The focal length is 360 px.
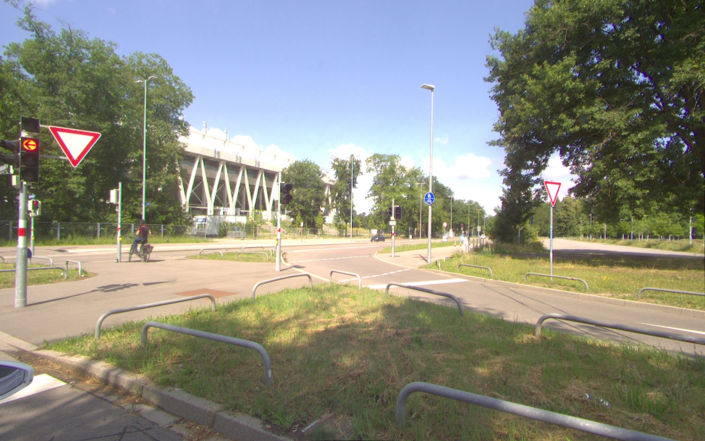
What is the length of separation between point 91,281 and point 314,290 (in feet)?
21.0

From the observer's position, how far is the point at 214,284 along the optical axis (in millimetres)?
9671

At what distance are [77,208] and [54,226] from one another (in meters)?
2.97

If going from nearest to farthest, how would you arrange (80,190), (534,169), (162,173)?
(534,169) < (80,190) < (162,173)

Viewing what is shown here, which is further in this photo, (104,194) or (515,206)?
(104,194)

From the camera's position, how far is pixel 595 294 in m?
9.23

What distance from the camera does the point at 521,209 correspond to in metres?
31.8

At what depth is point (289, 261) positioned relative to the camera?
1809cm

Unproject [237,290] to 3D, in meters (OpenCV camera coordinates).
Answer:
(-2.82, 1.48, 8.82)

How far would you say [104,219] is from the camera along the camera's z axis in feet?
130

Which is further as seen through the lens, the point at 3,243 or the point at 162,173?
the point at 162,173

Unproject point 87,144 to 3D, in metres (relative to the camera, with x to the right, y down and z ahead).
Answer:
(-5.45, -1.64, 7.40)

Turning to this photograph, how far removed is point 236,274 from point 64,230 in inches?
1376

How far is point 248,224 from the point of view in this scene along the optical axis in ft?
217

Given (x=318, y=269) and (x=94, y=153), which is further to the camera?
(x=318, y=269)

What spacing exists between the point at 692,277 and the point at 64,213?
4795cm

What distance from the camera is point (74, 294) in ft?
25.8

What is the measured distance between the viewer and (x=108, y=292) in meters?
8.38

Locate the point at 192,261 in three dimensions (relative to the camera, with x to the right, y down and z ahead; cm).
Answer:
(-741, 152, 1664)

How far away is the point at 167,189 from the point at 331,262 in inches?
1470

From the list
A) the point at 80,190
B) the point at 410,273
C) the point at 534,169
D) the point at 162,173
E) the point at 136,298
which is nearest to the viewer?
the point at 136,298

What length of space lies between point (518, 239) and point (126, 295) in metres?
30.8

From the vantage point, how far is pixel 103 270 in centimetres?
1226
